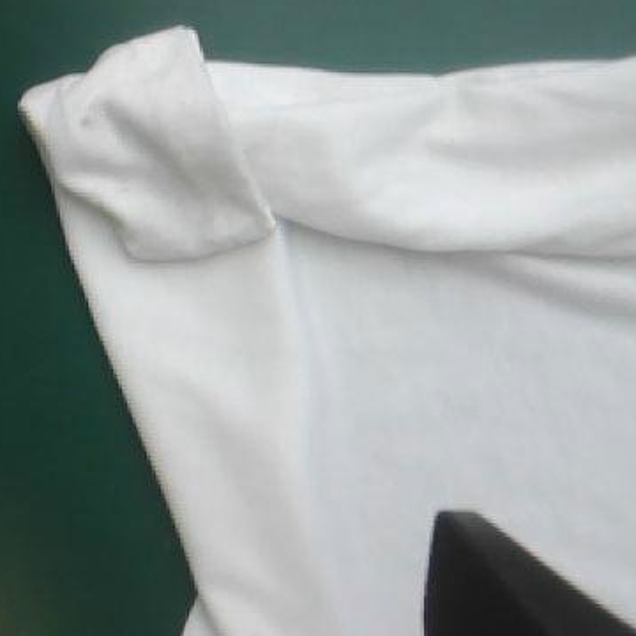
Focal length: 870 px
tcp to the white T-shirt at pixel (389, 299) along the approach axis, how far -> About 20.1 cm
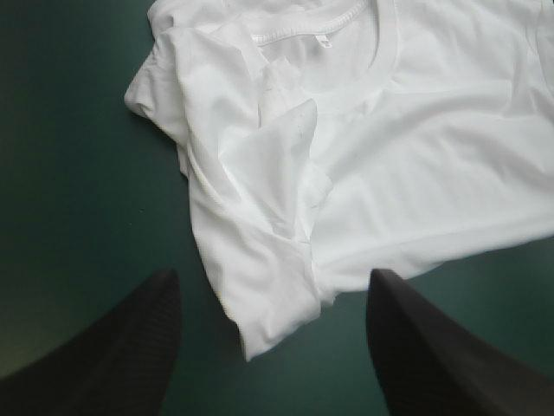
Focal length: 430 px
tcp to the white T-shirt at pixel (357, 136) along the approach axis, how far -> About 28.4 cm
